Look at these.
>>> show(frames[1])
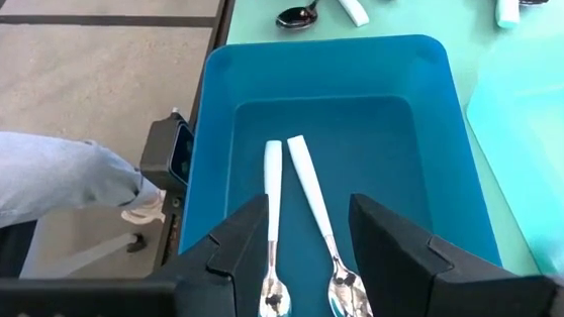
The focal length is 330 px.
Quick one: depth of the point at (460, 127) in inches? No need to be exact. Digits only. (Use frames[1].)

9

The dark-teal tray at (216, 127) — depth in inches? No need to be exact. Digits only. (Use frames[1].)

11

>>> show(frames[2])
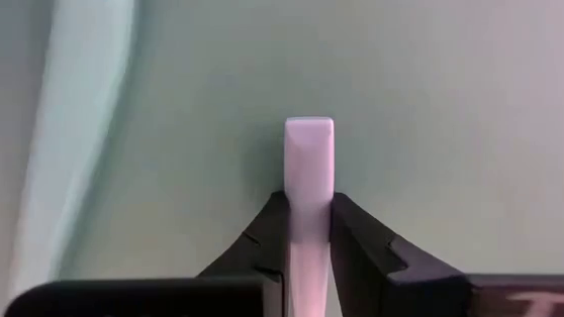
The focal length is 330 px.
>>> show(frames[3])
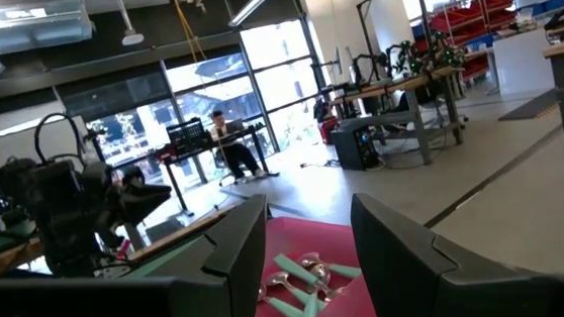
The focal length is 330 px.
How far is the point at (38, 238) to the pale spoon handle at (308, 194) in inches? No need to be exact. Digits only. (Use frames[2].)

4

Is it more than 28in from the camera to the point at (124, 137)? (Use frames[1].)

yes

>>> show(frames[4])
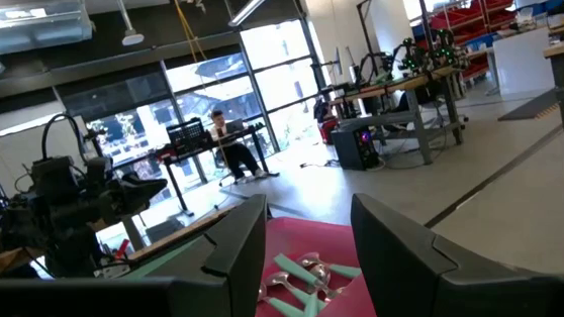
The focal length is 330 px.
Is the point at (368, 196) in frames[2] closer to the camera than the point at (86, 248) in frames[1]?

yes

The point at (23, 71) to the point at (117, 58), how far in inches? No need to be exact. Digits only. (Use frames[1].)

20

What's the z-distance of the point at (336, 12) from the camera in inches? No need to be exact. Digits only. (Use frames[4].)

196

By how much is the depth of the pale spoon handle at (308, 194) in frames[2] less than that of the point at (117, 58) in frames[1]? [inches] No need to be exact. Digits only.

59

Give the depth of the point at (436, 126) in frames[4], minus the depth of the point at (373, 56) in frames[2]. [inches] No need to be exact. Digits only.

141

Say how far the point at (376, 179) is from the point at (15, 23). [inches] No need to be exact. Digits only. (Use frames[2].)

5

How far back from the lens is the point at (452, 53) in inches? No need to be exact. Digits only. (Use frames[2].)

4

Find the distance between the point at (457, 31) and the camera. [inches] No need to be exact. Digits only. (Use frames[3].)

172

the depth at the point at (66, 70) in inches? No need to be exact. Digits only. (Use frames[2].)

4

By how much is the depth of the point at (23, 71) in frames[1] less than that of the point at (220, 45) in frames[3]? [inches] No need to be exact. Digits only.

130

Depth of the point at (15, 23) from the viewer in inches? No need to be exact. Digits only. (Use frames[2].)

4

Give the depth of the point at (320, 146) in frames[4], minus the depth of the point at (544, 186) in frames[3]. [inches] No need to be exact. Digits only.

115

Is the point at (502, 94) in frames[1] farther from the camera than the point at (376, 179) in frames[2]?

yes

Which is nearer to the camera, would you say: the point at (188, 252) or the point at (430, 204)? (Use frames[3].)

point at (188, 252)

